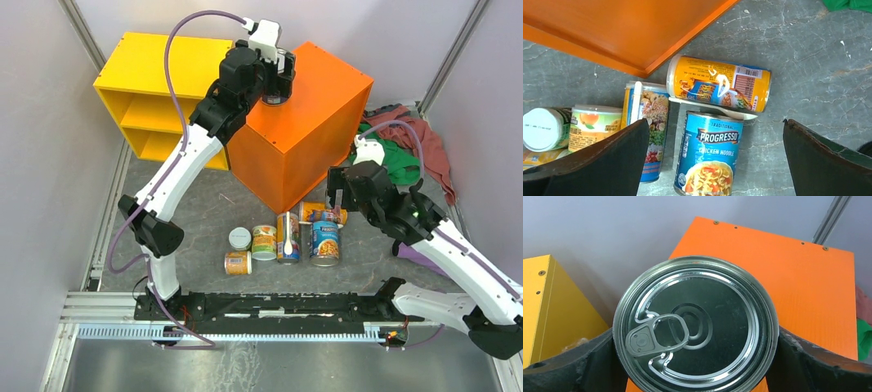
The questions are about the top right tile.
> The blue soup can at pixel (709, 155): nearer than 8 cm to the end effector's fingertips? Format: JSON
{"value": false}
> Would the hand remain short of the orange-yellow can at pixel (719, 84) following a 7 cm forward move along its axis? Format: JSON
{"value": true}
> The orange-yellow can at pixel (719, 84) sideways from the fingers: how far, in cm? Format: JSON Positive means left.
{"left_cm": -0.5}
